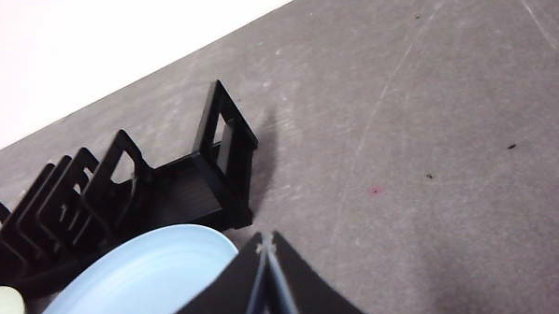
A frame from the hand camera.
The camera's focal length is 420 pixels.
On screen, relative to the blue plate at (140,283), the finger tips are higher.
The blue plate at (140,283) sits 334 millimeters from the camera.
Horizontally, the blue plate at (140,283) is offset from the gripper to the left.
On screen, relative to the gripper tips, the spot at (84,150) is higher.
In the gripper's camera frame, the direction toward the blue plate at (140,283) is down.
